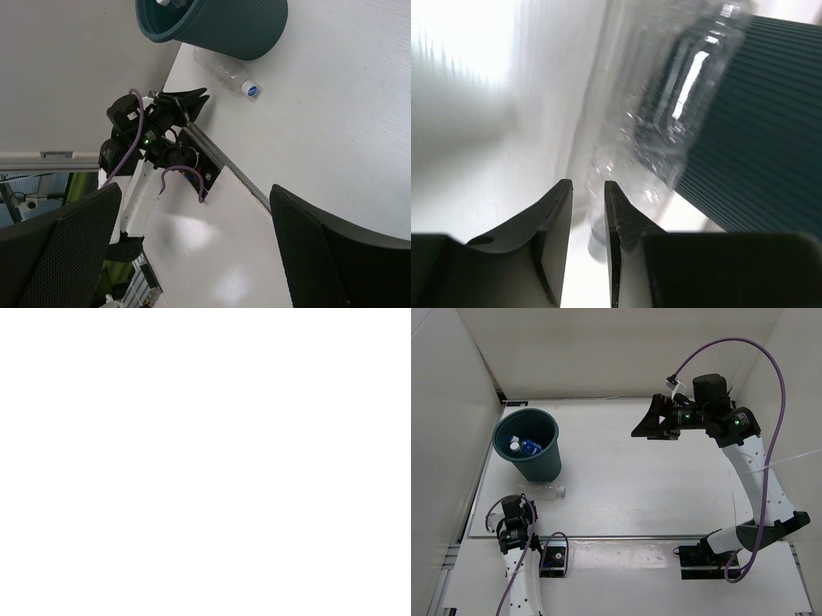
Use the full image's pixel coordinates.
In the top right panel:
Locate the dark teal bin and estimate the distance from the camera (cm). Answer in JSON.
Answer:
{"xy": [770, 135], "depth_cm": 17.8}

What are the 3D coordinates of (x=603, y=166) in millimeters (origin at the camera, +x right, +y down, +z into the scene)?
(-10, 10, 237)

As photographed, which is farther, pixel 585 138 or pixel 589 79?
pixel 585 138

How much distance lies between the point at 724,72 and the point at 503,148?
150 millimetres

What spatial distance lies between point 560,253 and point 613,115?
11.9cm

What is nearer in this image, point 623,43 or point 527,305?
point 527,305

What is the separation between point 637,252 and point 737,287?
0.015m

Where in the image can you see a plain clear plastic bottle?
(664, 113)

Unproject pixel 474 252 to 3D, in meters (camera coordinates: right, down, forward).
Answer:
(-0.021, 0.014, 0.041)

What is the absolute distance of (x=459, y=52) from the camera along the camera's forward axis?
11.6 centimetres

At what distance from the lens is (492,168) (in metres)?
0.159

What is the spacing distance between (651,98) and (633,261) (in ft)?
0.616

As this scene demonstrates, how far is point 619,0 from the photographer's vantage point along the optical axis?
166mm

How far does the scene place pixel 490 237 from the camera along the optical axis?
0.075 meters

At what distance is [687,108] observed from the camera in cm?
21.2

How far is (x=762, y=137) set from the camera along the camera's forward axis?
18.0 centimetres

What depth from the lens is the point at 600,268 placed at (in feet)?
1.195

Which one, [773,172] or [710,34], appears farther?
[710,34]

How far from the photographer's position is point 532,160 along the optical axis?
180mm
